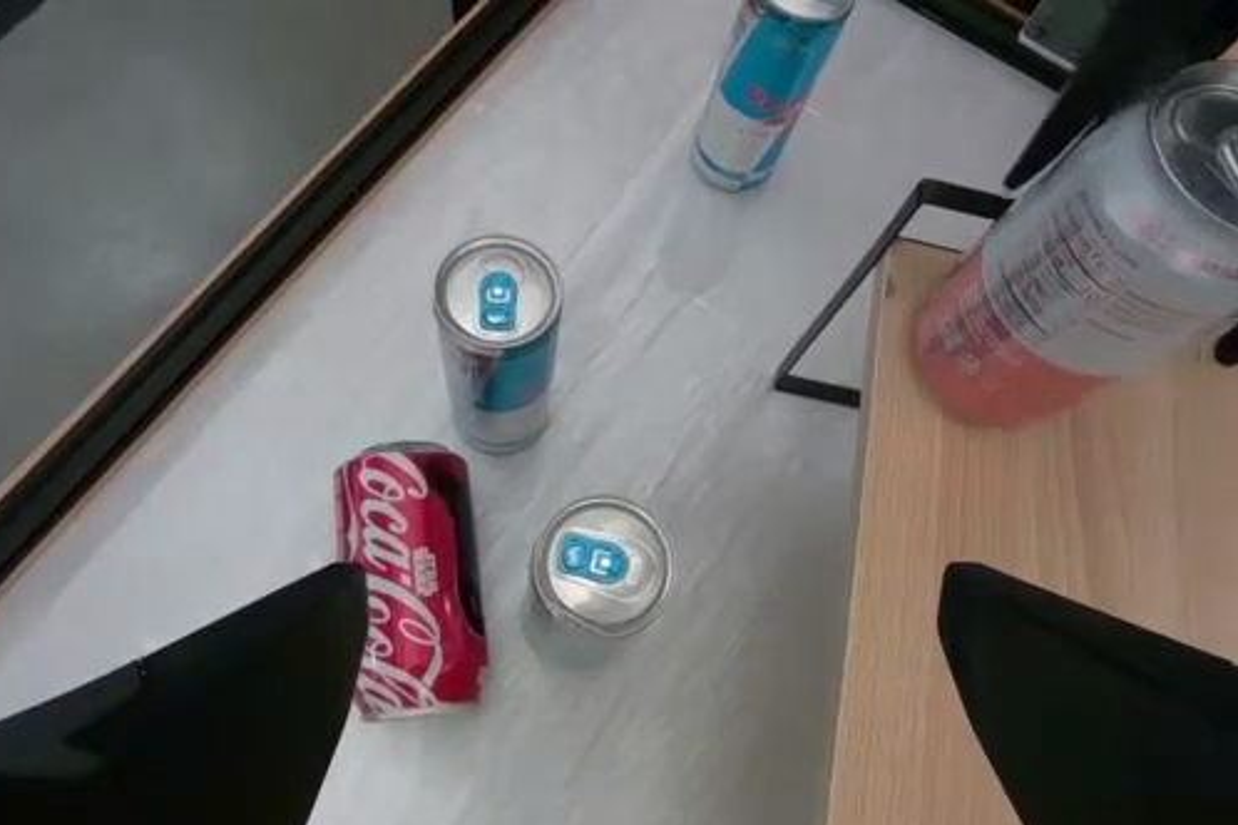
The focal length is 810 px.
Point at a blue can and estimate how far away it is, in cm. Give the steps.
Pixel: (764, 88)
Opposite edges: (721, 62), (803, 103)
Span in the image = √((803 − 721)² + (103 − 62)²) = 92 px
True span ≈ 5.0 cm
Distance = focal length × true span / span in the image = 810 × 5.0 / 92 = 44.0 cm
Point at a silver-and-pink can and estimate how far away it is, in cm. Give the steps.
Pixel: (1100, 249)
Opposite edges: (1066, 150), (1192, 338)
Span in the image = √((1192 − 1066)² + (338 − 150)²) = 226 px
True span ≈ 6.4 cm
Distance = focal length × true span / span in the image = 810 × 6.4 / 226 = 22.9 cm
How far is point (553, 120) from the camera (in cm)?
51.2
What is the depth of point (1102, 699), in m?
0.08
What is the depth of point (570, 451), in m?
0.45
